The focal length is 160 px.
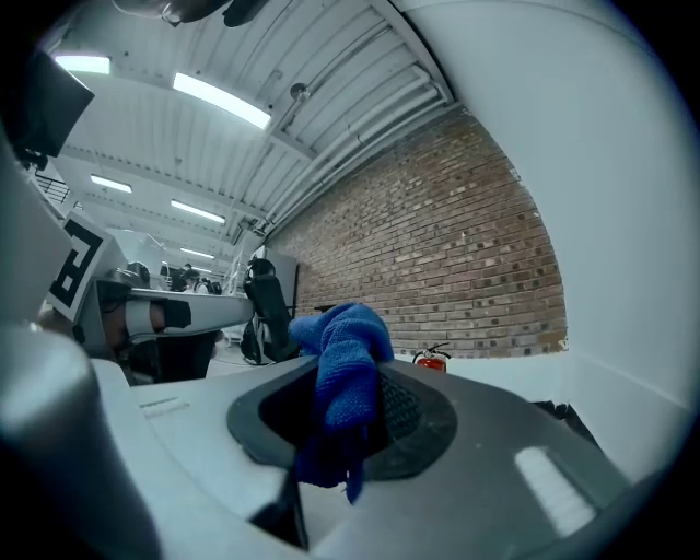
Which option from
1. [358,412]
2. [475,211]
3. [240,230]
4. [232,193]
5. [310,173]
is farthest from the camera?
[240,230]

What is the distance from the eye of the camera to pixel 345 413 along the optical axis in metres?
0.067

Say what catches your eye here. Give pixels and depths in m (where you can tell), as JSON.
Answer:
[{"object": "cloth", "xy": [346, 368], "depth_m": 0.077}, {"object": "extinguisher", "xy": [430, 358]}]

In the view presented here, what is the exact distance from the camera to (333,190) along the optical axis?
6.093 feet

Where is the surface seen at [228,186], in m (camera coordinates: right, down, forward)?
(-2.148, -1.607, 2.363)

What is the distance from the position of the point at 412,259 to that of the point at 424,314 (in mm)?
389

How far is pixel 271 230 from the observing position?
9.647 feet

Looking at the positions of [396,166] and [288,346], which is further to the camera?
[396,166]

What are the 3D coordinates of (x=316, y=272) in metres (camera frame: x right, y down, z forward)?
(-0.350, -0.036, 1.821)

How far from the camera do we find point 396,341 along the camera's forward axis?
3.655 feet

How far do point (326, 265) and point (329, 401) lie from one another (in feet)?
5.494

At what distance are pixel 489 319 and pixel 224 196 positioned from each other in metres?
4.069

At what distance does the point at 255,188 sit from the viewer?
2.519m

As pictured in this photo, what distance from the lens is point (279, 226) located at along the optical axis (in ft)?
8.948

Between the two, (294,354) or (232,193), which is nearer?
(294,354)

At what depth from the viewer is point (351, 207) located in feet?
5.274

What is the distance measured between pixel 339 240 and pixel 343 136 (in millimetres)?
1115

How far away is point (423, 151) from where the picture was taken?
114.7 cm
